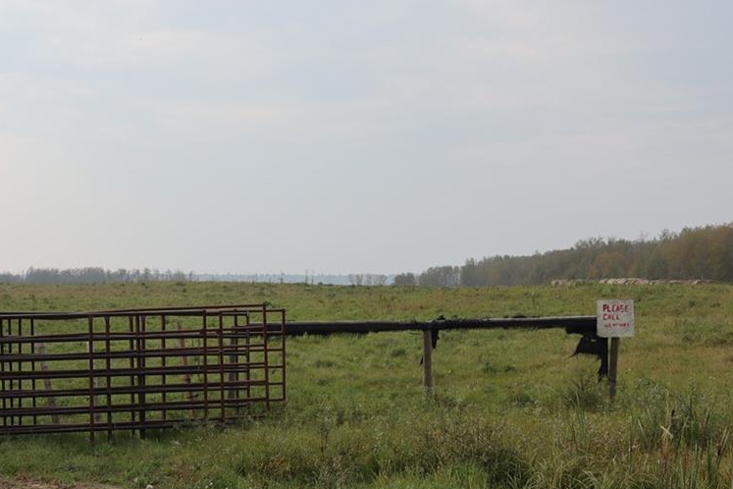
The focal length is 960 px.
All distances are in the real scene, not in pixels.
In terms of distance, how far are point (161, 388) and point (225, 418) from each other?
3.47 feet

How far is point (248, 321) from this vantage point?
14.8 metres

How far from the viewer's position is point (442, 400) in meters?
14.9

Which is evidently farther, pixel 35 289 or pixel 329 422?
pixel 35 289

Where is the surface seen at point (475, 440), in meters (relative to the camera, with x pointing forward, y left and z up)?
(9.96, -1.11, -2.03)

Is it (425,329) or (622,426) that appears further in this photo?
(425,329)

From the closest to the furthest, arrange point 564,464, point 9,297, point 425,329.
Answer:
point 564,464
point 425,329
point 9,297

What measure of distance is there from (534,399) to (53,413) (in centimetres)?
729

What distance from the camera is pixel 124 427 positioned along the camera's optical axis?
12.8 metres

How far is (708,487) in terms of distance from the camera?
8.31m

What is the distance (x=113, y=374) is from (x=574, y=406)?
22.3 feet

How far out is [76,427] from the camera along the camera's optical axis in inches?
497

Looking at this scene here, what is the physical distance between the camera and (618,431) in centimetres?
975

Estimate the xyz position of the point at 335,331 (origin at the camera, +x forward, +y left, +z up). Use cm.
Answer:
(1600, 54, -147)

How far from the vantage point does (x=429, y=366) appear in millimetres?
15377

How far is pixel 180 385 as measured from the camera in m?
13.4

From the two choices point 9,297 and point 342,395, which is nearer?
point 342,395

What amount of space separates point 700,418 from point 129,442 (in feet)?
23.5

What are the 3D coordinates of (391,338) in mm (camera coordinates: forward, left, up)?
(25424, -618, -2506)

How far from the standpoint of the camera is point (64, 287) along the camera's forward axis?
238 ft

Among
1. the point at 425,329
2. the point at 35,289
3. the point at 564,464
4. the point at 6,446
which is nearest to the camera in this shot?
the point at 564,464

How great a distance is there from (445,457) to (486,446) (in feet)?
1.40

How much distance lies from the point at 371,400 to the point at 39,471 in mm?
5646
